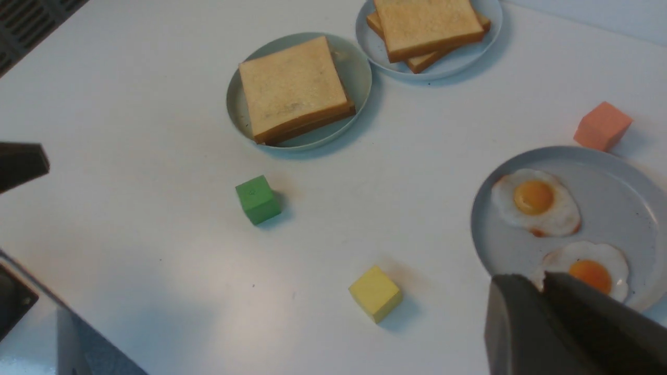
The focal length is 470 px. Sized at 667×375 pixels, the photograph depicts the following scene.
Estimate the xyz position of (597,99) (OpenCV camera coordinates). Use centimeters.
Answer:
(28.7, -10.9, 53.8)

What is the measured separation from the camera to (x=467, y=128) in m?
0.548

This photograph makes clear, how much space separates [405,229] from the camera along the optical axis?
500 millimetres

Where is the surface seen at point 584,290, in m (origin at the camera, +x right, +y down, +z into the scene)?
(0.049, 0.019, 0.097)

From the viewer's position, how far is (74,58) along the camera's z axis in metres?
0.742

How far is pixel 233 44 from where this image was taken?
69.5cm

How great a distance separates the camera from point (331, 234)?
0.513m

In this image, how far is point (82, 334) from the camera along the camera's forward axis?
0.532 meters

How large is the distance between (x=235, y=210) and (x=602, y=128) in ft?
1.317

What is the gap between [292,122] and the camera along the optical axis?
55.1cm

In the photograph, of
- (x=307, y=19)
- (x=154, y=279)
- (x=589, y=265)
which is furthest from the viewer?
(x=307, y=19)

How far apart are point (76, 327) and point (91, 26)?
0.505 metres

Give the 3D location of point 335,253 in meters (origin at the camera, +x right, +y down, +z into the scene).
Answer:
(-0.008, 0.061, 0.501)

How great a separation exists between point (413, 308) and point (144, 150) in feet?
1.327

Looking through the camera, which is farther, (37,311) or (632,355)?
(37,311)

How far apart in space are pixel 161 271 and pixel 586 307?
0.507m

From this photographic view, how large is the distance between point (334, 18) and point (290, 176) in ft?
0.881

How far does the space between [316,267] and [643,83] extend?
424mm

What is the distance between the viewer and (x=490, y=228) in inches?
18.85

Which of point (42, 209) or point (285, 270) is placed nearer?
point (285, 270)

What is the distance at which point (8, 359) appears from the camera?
0.504 meters

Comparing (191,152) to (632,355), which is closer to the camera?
(632,355)

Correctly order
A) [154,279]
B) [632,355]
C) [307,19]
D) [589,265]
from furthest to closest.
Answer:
1. [307,19]
2. [154,279]
3. [589,265]
4. [632,355]
